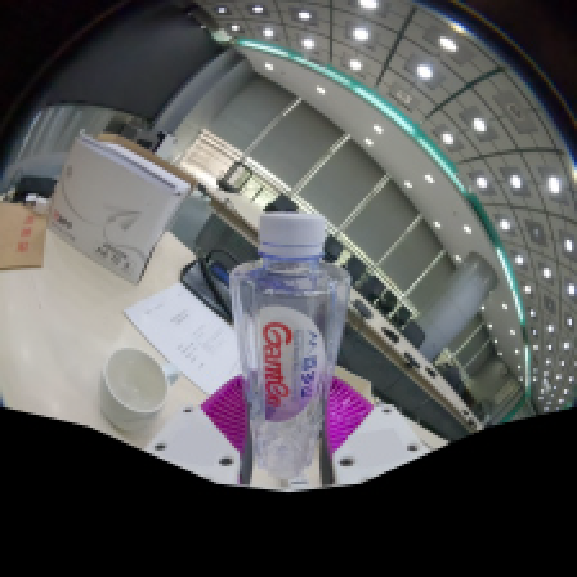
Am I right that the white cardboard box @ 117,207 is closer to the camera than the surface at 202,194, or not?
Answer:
yep
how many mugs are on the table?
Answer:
just one
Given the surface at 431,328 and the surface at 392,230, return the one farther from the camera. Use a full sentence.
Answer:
Of the two, the surface at 431,328 and the surface at 392,230, the farther is the surface at 392,230.
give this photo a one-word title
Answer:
grasp
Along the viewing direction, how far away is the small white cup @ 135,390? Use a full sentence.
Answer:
The estimated depth of the small white cup @ 135,390 from the camera is 23 cm.
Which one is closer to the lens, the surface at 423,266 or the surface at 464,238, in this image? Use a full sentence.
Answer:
Of the surface at 423,266 and the surface at 464,238, the one in front from the camera's view is the surface at 464,238.
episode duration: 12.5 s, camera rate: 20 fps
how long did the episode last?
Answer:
the episode lasted 12.5 seconds.
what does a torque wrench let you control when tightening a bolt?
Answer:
how much torque is applied
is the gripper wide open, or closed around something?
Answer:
closed around something
